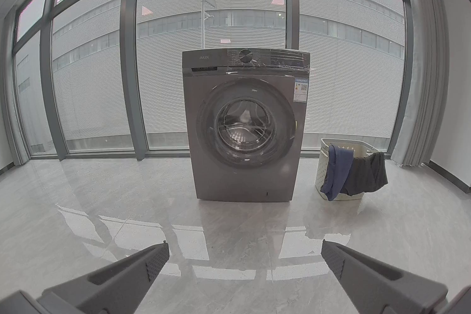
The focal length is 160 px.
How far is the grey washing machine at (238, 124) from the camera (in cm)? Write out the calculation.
Actual span ≈ 58.1 cm
Endpoints: (187, 124), (304, 126)
Span in pixels = √((304 − 187)² + (126 − 124)²) = 117 px
Depth = focal length × actual span / span in pixels = 160 × 58.1 / 117 = 79.5 cm
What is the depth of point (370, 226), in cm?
75.4
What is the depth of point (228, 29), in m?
1.166
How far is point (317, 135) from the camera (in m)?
1.607
